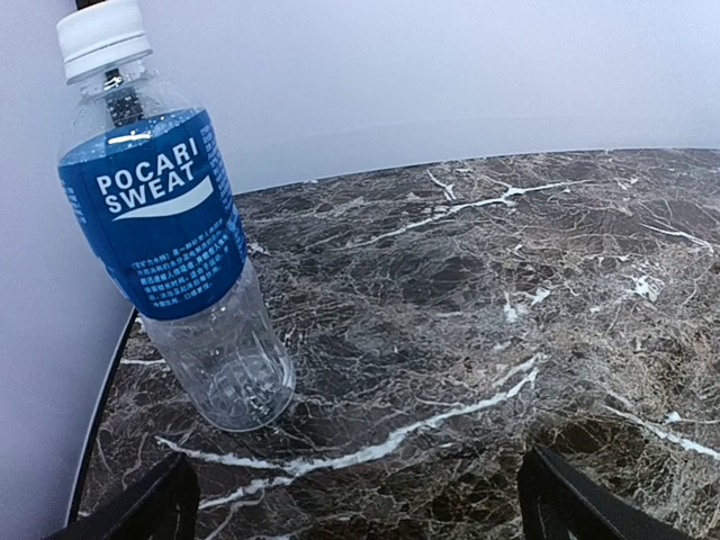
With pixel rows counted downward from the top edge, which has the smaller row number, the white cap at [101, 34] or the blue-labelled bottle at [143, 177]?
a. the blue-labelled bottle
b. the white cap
b.
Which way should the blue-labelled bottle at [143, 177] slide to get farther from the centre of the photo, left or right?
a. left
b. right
a.
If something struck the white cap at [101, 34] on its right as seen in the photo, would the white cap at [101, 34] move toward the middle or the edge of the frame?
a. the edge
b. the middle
a.
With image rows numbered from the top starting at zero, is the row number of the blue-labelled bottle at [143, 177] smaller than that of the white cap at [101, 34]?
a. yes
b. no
b.
